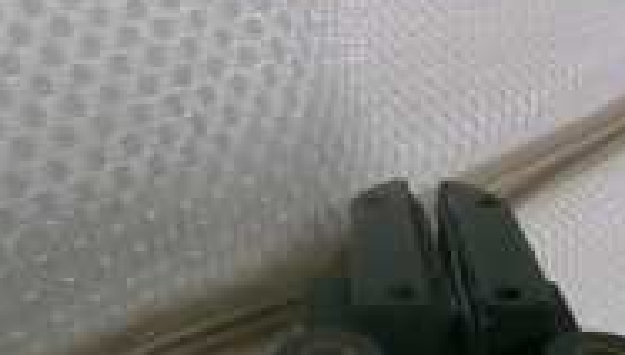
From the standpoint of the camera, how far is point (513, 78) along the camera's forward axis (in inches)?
6.73

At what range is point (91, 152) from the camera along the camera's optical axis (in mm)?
95

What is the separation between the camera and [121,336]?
8.9 centimetres

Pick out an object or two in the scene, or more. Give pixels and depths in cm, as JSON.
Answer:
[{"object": "tan zipper", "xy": [148, 339], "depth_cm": 9.1}]

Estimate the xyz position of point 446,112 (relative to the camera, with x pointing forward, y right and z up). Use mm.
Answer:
(151, 28, 14)

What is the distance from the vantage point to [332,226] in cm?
11.5

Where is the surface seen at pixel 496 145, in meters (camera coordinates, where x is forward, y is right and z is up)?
(0.165, 0.043, 0.007)

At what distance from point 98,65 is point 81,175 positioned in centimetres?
2.5

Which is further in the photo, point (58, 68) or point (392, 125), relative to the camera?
point (392, 125)

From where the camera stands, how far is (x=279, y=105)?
12.3 cm

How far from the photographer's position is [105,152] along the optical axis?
9.4 centimetres

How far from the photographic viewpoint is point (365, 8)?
14.2 cm

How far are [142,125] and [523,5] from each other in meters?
0.109

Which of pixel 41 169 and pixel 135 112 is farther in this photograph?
pixel 135 112

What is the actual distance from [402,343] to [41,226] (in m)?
0.042

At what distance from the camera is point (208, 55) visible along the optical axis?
11.6 centimetres

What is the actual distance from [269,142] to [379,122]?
22 millimetres

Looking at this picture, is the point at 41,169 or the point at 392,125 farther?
the point at 392,125
